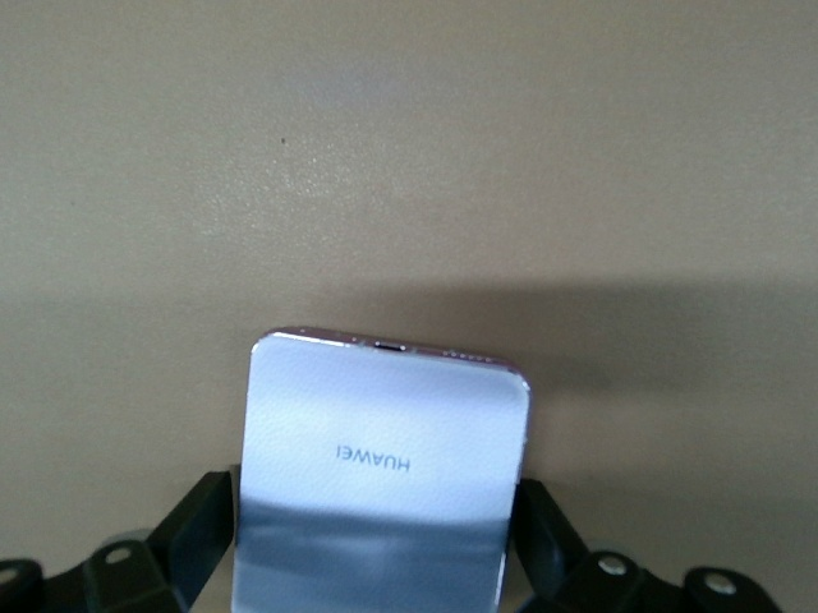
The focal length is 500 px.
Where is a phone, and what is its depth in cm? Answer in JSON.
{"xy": [381, 456], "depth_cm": 12.8}
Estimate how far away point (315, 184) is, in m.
0.142
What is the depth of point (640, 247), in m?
0.134
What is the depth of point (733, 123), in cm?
12.8
